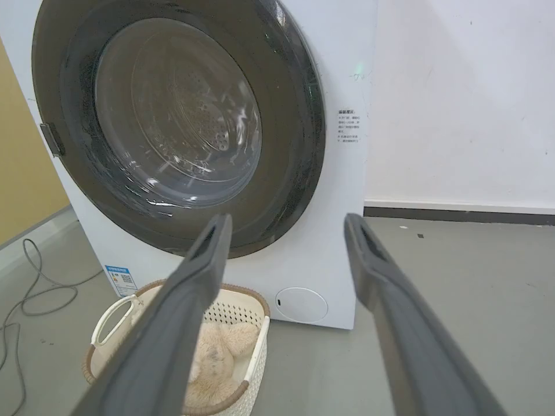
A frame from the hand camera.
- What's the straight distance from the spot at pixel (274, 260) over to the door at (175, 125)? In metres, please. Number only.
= 0.310
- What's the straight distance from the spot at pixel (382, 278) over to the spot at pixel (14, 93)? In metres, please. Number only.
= 1.302
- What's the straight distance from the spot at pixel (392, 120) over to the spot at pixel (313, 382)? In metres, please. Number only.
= 0.726
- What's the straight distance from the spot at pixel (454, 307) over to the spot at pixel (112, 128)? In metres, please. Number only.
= 0.829
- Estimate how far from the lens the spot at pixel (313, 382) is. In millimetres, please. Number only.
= 545
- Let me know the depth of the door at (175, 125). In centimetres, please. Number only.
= 50.6
